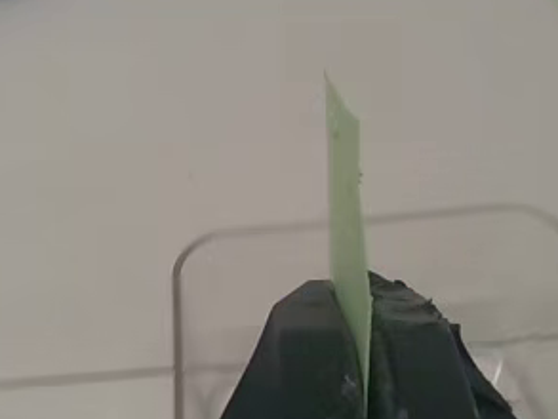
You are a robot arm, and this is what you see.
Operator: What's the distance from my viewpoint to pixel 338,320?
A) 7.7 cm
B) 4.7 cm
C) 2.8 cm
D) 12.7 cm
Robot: A
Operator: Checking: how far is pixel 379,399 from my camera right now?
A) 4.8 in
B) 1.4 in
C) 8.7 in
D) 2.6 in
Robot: D
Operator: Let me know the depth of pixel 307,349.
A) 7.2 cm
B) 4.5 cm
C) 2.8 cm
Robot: A
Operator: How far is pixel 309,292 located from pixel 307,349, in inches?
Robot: 0.5 in
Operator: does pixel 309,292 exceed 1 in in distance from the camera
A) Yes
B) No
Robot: A
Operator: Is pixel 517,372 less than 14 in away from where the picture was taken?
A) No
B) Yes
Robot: B
